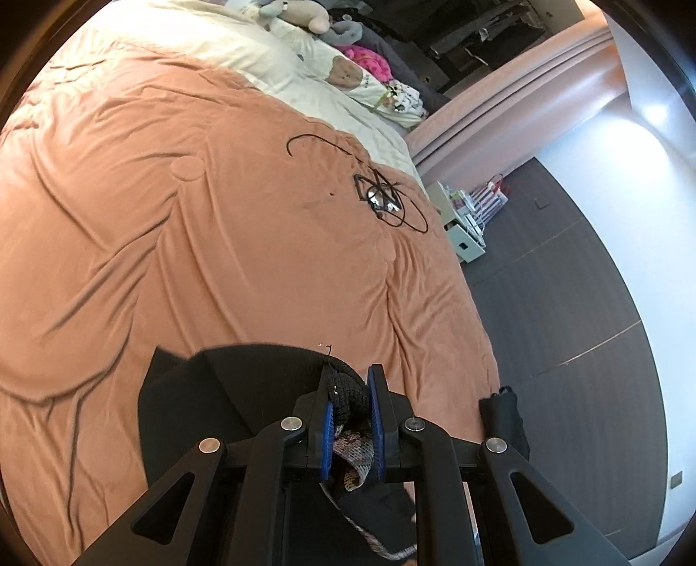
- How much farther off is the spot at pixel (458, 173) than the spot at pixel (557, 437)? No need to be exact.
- 0.45 meters, approximately.
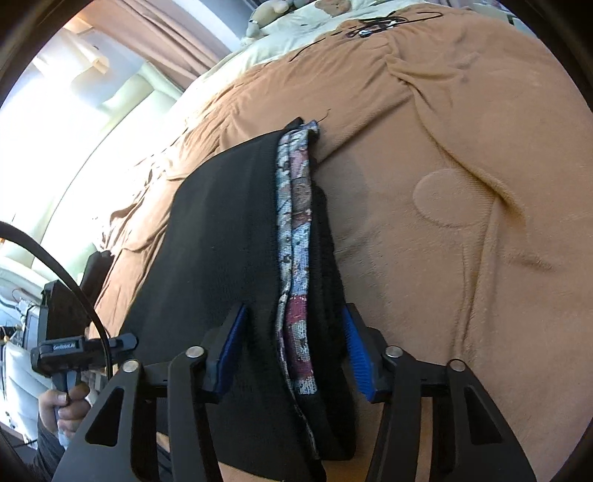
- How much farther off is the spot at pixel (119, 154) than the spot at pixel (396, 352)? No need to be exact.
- 0.87 meters, approximately.
